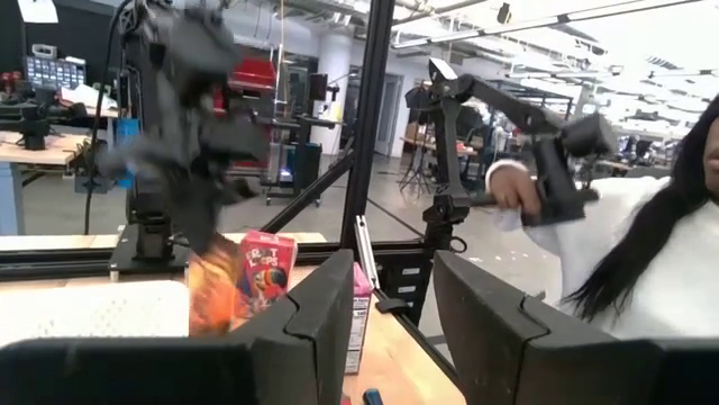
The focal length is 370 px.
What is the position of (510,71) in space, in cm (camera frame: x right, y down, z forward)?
(199.0, -180.4, 486.4)

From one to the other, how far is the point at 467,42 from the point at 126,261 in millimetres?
5192

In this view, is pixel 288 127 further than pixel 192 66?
Yes

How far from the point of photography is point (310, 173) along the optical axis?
4.251 m

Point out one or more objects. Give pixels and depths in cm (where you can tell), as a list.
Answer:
- packet [210, 295]: 38.0 cm
- person [629, 259]

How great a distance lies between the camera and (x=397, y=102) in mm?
5069

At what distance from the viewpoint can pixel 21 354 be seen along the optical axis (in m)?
0.035

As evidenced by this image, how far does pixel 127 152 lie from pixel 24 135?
6.138ft

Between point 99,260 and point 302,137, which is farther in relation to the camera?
point 302,137

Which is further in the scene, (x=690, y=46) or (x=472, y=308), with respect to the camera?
(x=690, y=46)

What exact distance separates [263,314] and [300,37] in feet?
16.799

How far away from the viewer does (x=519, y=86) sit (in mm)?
4880

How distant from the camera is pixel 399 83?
16.518 ft

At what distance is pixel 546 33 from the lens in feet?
15.158

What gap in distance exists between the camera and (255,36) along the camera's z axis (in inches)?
175.71

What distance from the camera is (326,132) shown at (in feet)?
14.740

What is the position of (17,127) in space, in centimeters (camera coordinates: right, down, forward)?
(-152.1, -34.4, 159.0)

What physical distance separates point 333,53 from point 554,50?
112.71 inches
